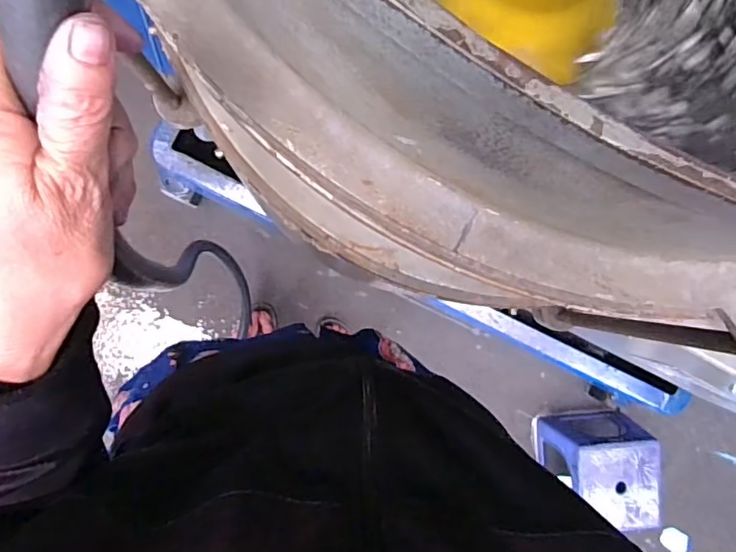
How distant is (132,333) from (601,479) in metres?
1.164

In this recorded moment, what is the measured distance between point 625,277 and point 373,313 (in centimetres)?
112.5

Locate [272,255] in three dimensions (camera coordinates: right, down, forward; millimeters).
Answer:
(-231, -51, 1384)

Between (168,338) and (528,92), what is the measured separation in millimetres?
1320

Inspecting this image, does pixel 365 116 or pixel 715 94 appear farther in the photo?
pixel 715 94

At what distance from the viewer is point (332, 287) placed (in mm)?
1402

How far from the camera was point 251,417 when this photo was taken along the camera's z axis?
32.3cm

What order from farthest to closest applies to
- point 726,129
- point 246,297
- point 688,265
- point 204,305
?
point 204,305, point 246,297, point 726,129, point 688,265

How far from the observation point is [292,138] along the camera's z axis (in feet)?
0.922

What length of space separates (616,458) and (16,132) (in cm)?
142.8

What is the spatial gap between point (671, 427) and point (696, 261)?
1515mm

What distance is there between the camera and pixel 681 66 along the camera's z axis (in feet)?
1.581

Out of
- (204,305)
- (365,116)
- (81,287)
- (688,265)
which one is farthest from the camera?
(204,305)

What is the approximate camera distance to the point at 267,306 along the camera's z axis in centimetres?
140.3

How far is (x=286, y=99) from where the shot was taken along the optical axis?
0.916 feet

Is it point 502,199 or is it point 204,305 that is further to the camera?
point 204,305

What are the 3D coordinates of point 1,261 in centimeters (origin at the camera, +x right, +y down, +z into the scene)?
(-12.0, -0.5, 19.1)

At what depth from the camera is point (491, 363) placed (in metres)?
1.475

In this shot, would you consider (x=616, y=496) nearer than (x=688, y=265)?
No

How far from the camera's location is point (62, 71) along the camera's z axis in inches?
6.53

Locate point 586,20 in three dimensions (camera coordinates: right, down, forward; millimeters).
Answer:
(240, -280, 592)

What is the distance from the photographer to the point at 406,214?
0.287 metres

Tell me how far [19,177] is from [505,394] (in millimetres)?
1449
